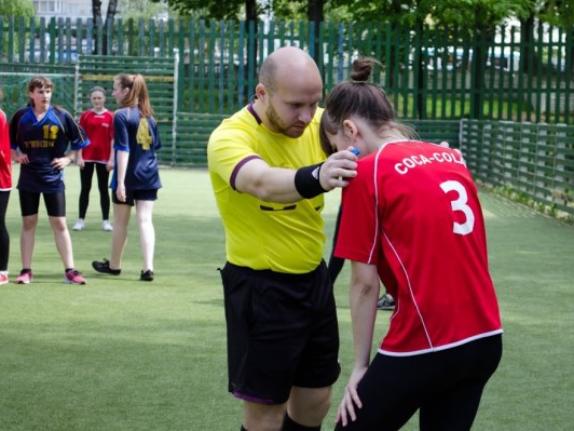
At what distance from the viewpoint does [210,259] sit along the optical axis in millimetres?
13307

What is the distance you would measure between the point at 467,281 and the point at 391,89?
27.7 m

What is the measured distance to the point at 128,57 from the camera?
3016 cm

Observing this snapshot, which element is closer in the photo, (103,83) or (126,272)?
(126,272)

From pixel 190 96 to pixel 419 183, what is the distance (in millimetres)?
27363

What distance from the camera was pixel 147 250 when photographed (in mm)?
11506

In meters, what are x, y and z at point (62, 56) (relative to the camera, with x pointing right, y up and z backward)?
(-5.46, 3.85, -30.60)

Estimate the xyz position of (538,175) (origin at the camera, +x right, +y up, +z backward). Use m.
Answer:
(4.13, 0.65, -20.72)

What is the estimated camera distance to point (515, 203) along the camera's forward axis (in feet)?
70.6

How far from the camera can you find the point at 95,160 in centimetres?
1620

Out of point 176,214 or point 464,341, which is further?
point 176,214

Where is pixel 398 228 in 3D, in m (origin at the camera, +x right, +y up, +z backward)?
(0.33, -0.04, -3.76)

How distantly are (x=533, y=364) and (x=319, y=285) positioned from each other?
366 centimetres

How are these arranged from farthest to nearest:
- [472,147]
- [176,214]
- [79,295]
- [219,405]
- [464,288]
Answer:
[472,147], [176,214], [79,295], [219,405], [464,288]

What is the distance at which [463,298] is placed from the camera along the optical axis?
3758mm

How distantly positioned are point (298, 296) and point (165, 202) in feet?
52.2

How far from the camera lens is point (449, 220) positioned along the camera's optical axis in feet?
12.3

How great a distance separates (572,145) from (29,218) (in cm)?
1059

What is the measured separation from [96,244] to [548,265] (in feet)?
16.6

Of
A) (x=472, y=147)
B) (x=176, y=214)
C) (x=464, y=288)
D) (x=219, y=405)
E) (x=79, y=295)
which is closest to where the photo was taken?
(x=464, y=288)

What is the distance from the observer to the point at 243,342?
469 cm

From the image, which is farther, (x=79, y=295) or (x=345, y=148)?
(x=79, y=295)

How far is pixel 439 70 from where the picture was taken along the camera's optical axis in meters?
31.5
